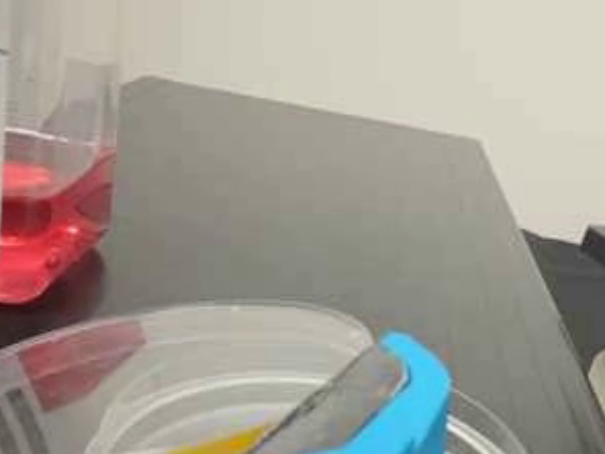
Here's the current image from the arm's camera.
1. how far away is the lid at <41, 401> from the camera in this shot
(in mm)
226 millimetres.
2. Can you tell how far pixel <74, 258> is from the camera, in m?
0.31 metres.
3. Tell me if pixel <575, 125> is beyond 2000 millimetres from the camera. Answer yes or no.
No.
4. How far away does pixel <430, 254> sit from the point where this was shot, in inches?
15 inches.
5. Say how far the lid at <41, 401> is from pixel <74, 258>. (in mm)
91 millimetres.
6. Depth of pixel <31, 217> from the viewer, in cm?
27 centimetres.
